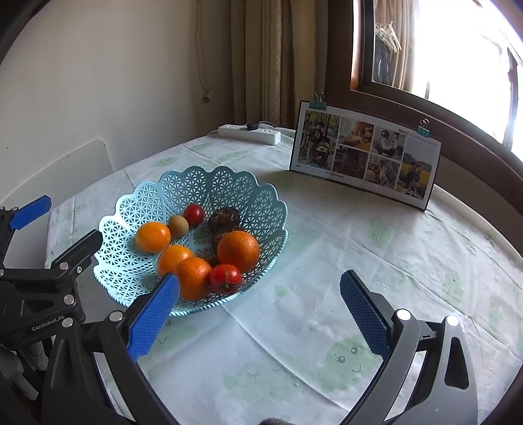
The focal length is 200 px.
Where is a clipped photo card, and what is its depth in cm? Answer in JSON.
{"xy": [366, 152], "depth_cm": 31.9}
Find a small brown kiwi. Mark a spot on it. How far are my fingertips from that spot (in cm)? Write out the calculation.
Where the fingertips would meet: pixel (261, 270), depth ≈ 12.9 cm
Small brown kiwi: pixel (177, 225), depth ≈ 22.8 cm
Forward = object depth − fingertip depth = 22.8 − 12.9 = 9.9 cm
Right of the fingertips ≈ -10.0 cm
Down from the fingertips ≈ -2.4 cm
Total distance = √(forward² + right² + down²) = √(9.9² + (-10.0)² + (-2.4)²) = 14.3 cm
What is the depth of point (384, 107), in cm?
55.9
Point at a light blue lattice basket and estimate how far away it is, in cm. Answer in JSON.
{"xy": [228, 183], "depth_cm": 27.2}
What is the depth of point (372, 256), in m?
0.223
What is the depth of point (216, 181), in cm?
27.7
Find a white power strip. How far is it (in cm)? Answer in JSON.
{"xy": [250, 132], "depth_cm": 51.3}
